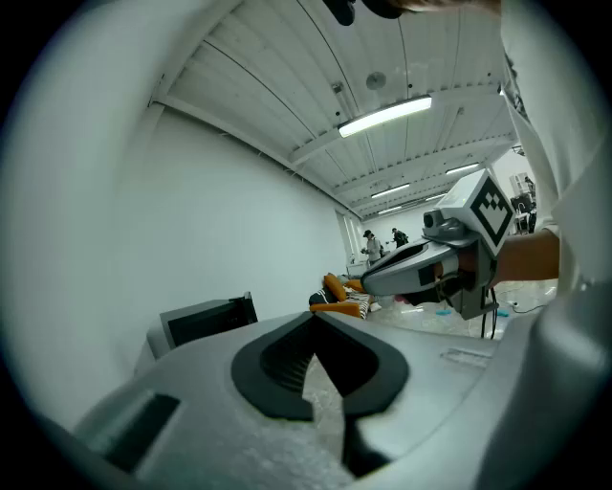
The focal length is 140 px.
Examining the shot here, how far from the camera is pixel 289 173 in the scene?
95.62 inches

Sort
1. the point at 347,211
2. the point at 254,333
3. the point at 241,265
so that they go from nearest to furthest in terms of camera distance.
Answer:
the point at 254,333, the point at 241,265, the point at 347,211

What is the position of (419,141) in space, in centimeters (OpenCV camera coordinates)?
(216.7, -197.3, 202.2)

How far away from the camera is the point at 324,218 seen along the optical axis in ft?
9.976

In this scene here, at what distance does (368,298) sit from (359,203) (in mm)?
3314

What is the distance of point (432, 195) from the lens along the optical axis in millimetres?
3913

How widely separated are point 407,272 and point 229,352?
0.158 m

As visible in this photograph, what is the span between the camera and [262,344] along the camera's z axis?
0.065 m

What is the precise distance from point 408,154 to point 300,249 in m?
3.047

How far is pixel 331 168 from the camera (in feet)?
9.216

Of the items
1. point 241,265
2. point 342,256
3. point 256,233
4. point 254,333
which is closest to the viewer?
point 254,333

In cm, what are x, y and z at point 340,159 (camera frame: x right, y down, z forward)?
(65.6, -163.0, 254.2)

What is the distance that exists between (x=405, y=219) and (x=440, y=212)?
536.9 cm

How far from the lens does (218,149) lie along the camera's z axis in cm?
131.7

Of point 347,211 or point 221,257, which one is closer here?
point 221,257

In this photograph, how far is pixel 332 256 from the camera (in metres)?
2.839

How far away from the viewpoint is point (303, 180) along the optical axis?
2.815 meters

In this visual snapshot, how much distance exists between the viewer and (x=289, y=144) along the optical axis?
6.651ft

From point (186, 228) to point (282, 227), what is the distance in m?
1.139

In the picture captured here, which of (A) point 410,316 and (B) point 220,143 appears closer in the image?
(B) point 220,143

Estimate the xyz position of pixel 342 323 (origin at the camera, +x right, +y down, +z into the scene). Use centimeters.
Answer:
(2.3, 5.3, 8.5)

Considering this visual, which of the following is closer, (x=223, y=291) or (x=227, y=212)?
(x=223, y=291)

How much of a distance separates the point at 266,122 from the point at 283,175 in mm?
872
